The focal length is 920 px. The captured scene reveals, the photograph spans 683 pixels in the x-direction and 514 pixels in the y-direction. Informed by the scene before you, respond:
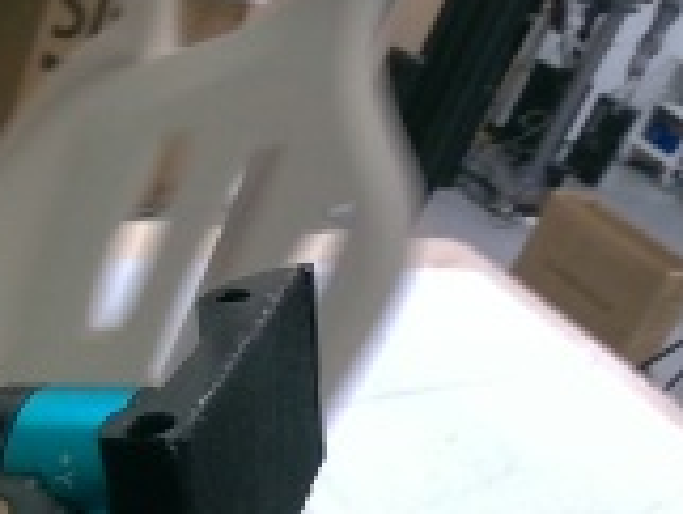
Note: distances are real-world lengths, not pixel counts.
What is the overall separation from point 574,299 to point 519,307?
1.687 metres

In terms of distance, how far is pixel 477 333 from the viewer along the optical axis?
61.3 centimetres

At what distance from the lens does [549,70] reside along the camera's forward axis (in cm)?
355.1

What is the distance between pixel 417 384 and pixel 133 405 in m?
0.441

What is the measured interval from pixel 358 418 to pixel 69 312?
0.776ft

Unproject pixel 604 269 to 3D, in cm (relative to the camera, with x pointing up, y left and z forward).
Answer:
(-3.1, -66.1, 224.4)

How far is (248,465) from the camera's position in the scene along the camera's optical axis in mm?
82

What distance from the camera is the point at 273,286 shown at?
0.097 meters

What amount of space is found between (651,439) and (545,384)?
0.079m

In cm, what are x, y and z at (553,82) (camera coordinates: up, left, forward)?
(67.5, -82.5, 351.2)

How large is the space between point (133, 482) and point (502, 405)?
476 mm

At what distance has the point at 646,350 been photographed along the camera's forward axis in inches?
88.88

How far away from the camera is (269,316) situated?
90 mm

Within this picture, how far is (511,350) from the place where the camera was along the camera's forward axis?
605 mm

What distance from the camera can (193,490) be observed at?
0.070 m

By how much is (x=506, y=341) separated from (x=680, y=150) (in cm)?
394.1

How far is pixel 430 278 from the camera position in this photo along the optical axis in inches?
26.29

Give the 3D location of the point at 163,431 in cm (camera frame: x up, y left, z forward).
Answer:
(-1.3, 1.3, 7.2)
